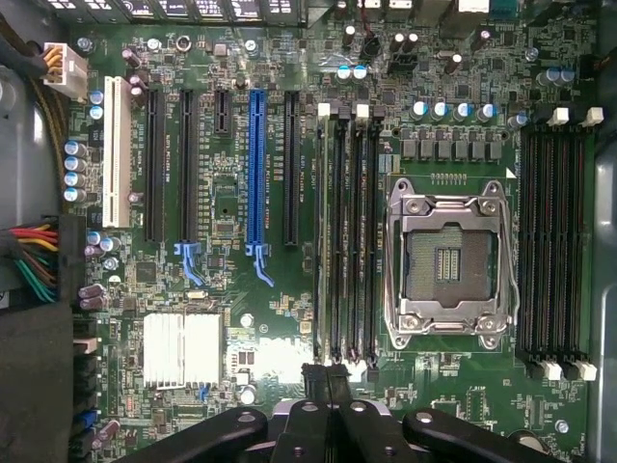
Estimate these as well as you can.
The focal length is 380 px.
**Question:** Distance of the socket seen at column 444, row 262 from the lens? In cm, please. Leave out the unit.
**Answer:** 22.9

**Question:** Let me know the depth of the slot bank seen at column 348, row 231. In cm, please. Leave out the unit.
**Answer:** 23.0

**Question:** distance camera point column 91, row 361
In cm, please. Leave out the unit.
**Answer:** 22.5

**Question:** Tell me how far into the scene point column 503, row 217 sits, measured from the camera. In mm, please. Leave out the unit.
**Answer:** 227

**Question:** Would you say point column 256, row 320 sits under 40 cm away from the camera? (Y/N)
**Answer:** Y

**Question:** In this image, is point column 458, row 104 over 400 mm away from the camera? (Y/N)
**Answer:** N

